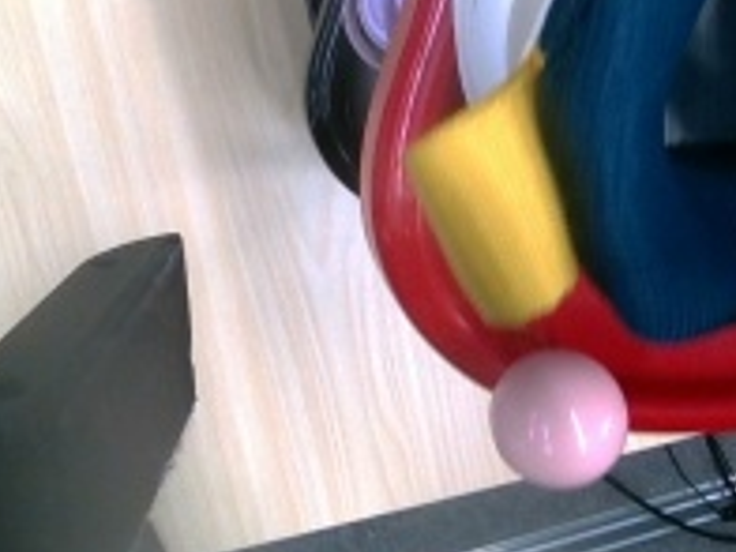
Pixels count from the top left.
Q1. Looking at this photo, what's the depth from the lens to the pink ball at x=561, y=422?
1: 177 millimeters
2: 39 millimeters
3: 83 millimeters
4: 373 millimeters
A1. 1

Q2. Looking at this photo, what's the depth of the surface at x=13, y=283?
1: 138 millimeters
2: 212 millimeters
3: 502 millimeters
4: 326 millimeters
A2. 3

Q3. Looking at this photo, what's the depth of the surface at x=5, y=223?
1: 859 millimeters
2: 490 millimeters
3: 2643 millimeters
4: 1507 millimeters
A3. 2

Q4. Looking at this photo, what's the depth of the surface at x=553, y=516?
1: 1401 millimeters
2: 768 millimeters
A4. 1

